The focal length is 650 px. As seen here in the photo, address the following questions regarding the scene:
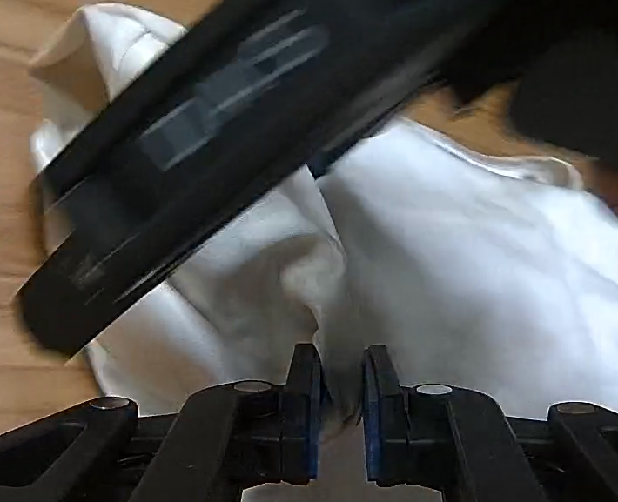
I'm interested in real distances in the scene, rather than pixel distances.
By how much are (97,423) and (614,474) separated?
0.07 metres

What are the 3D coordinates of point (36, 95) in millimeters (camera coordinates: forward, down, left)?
(226, -57, 103)

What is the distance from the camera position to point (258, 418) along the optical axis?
100mm

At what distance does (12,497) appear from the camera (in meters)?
0.07

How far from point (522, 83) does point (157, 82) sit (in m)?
0.07

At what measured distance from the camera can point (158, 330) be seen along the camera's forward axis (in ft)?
0.61

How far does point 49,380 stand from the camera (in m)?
0.18

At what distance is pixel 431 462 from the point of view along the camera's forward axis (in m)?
0.09

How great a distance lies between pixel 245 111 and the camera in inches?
2.97

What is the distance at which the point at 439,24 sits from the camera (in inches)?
2.77

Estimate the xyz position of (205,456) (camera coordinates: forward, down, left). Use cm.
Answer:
(7.8, 2.5, 1.3)

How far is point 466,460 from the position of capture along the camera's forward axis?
0.08 m

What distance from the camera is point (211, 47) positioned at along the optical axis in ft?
0.24

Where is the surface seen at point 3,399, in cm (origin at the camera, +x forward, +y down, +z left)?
(17.4, 4.5, 9.0)
